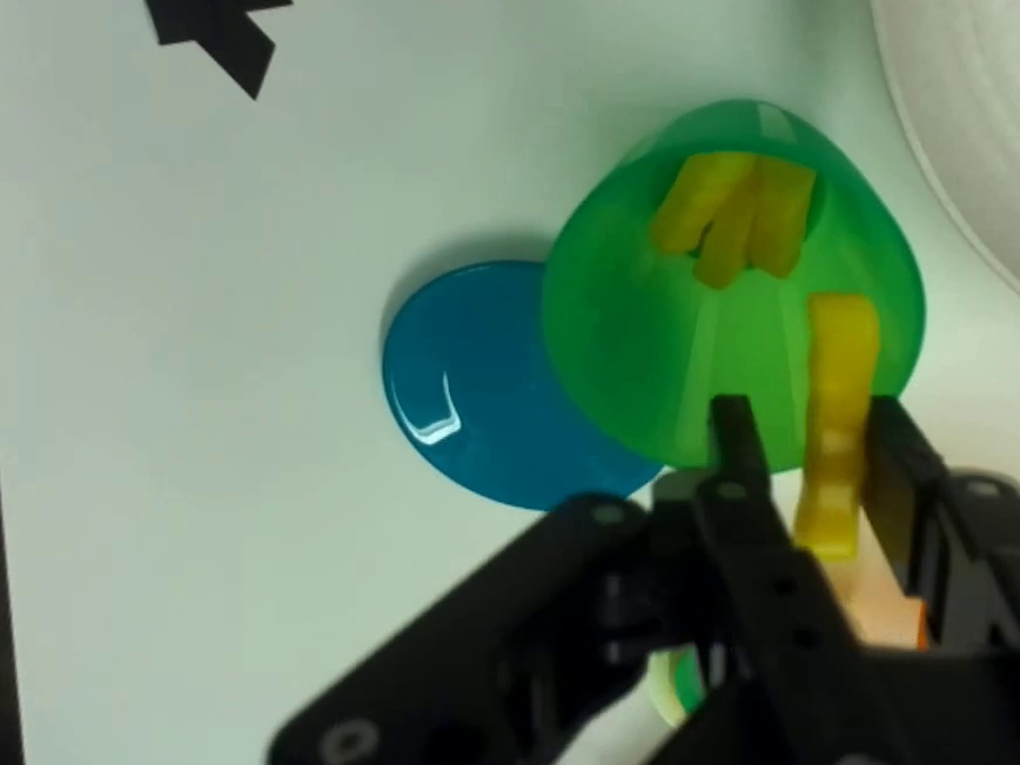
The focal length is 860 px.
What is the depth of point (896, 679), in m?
0.090
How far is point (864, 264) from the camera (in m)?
0.194
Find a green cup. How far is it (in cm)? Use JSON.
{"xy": [626, 331], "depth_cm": 21.0}
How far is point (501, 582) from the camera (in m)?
0.105
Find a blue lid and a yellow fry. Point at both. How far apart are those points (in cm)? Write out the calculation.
Blue lid: at (485, 389), depth: about 28.1 cm
Yellow fry: at (841, 425), depth: about 16.2 cm
Difference across the image: about 8.8 cm
Depth difference = 28.1 - 16.2 = 11.9 cm
Straight-line distance = sqrt(difference across the image^2 + depth difference^2) = sqrt(8.8^2 + 11.9^2) = 14.8 cm
